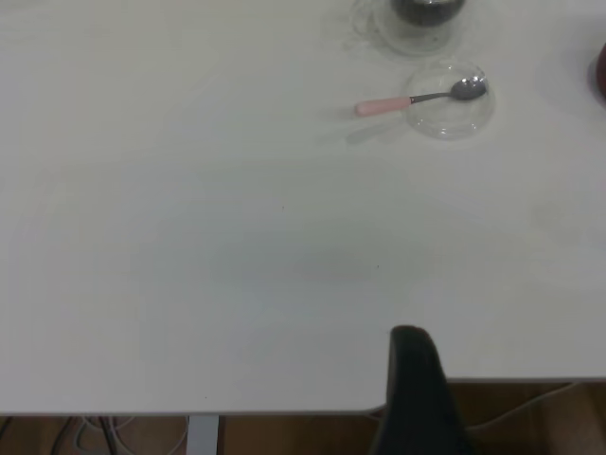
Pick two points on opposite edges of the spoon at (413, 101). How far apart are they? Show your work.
Physical size ≈ 13.1 cm
Edge pixels: (357, 114), (486, 85)
Size in the image = √((486 − 357)² + (114 − 85)²) = 132 px
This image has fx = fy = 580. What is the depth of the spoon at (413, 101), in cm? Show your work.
Distance = focal length × physical size / size in the image = 580 × 13.1 / 132 = 57.6 cm
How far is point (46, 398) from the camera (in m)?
0.460
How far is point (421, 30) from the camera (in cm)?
59.7
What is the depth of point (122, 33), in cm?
61.4
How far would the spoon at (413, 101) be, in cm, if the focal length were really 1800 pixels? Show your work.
Distance = focal length × physical size / size in the image = 1800 × 13.1 / 132 = 178.6 cm
